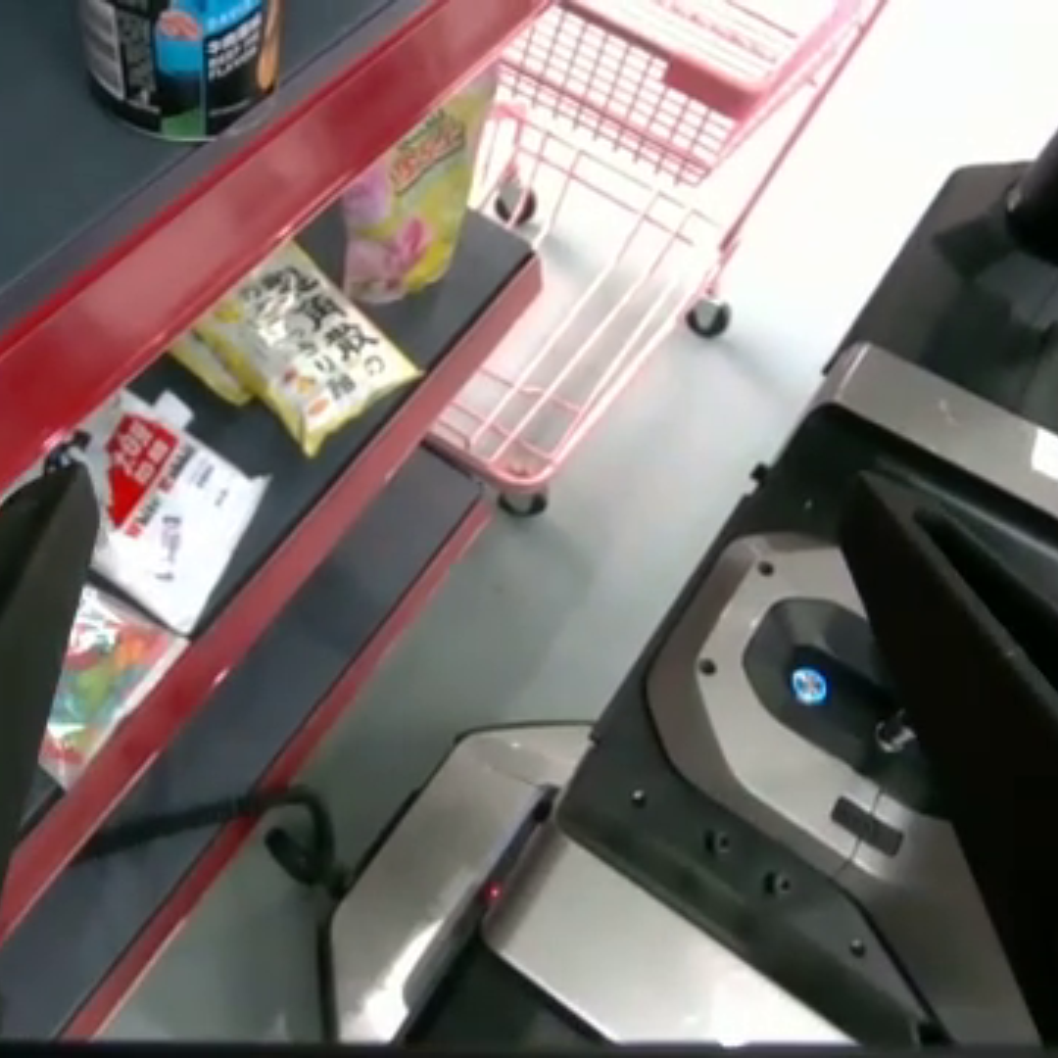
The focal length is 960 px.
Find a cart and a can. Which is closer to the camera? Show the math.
Cart: at (648, 83), depth ≈ 80.1 cm
Can: at (183, 54), depth ≈ 31.0 cm
Depths: 31.0 < 80.1
Answer: can
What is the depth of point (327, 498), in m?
0.770
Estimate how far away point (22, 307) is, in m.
0.292
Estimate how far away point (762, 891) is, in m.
0.362
